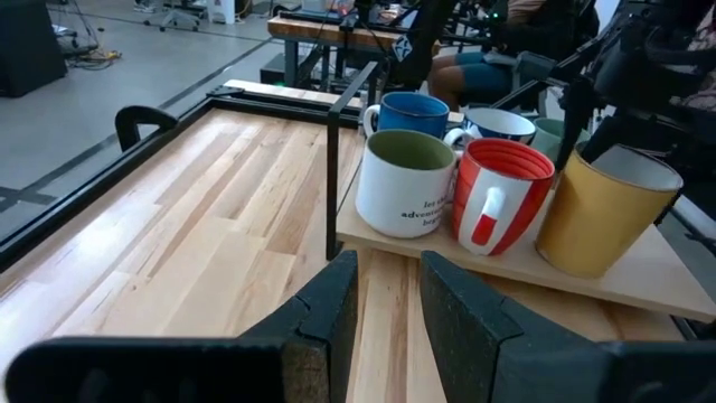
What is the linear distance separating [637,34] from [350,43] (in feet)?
4.936

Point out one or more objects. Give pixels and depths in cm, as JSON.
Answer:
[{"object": "yellow mug", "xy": [610, 213], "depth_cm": 33.6}]

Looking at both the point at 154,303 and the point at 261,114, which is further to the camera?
the point at 261,114

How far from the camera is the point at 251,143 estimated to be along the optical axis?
63.5cm

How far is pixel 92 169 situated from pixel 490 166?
231.0cm

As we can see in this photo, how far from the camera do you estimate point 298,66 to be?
187.4 cm

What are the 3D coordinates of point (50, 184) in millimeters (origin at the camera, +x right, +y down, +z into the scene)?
(-1606, -106, 1860)

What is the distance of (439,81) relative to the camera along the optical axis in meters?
2.177

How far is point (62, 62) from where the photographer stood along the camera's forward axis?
118.59 inches

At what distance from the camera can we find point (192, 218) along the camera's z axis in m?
0.458

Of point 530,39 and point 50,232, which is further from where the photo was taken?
point 530,39

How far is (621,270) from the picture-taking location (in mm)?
396

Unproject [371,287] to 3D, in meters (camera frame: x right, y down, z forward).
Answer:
(0.013, 0.090, 0.398)

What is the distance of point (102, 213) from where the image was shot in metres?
0.445

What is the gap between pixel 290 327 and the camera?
6.2 cm

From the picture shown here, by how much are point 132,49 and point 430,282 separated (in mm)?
4760

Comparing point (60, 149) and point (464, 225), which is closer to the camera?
point (464, 225)

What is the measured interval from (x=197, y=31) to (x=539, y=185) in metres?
5.387
